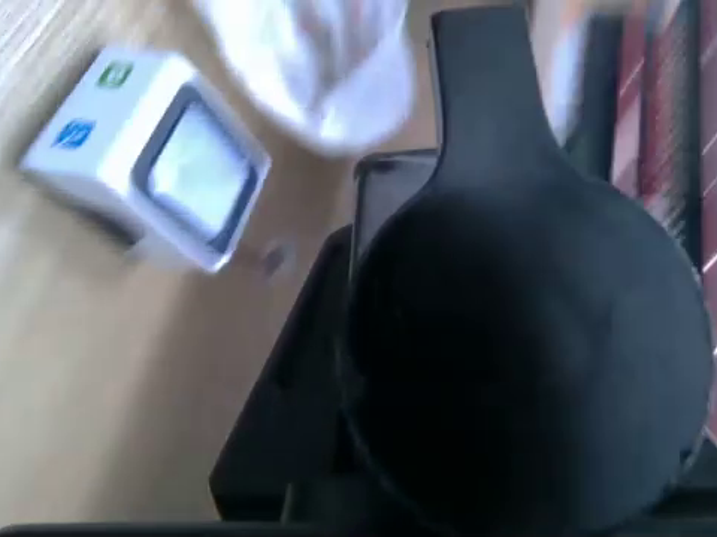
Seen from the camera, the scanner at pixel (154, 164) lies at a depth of 29 cm.
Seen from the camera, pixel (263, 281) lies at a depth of 52 cm.
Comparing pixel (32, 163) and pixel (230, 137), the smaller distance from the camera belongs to pixel (32, 163).
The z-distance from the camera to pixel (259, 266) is 50 cm.
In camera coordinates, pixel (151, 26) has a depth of 34 cm.
